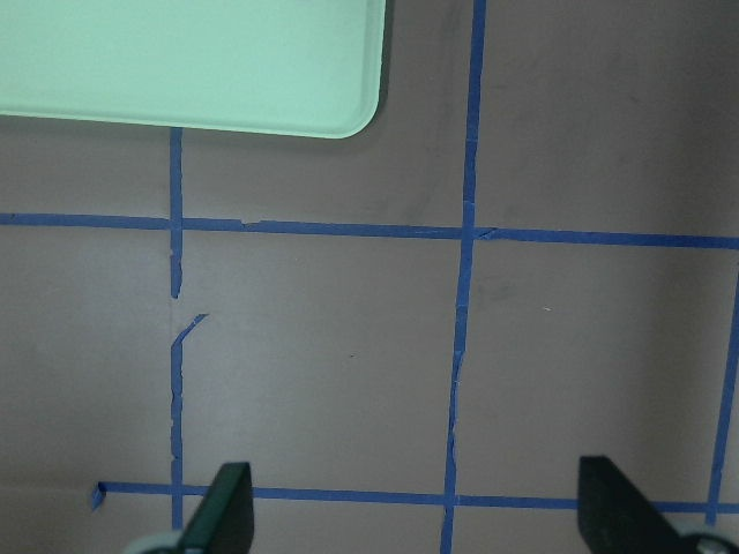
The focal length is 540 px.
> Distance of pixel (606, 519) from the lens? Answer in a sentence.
In this image, the depth of pixel (606, 519) is roughly 128 mm.
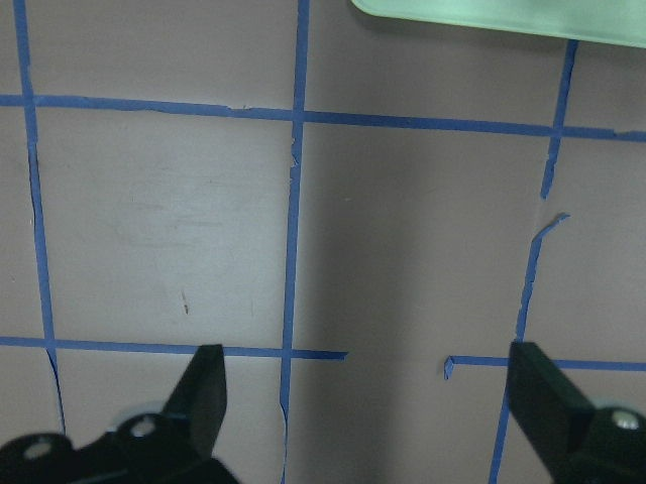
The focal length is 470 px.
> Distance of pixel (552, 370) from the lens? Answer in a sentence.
In this image, the depth of pixel (552, 370) is roughly 122 mm.
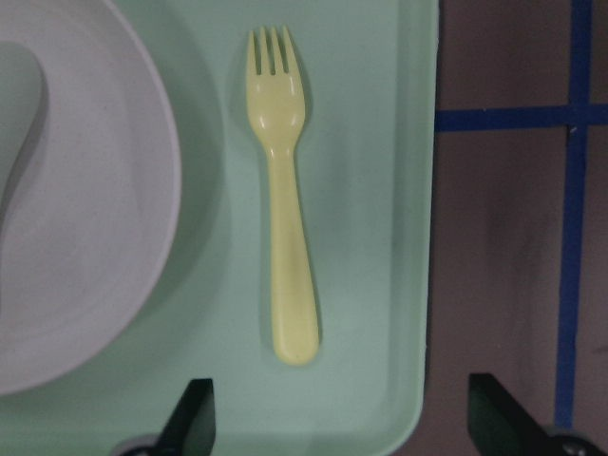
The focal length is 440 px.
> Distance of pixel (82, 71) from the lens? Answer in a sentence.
In this image, the depth of pixel (82, 71) is roughly 195 mm.
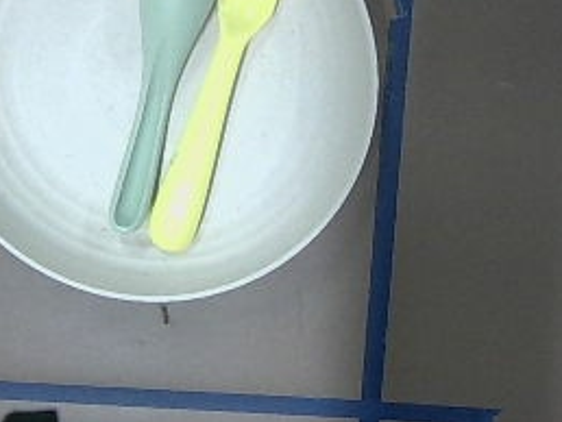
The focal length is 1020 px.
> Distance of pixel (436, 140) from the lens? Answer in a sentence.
In this image, the depth of pixel (436, 140) is roughly 458 mm.
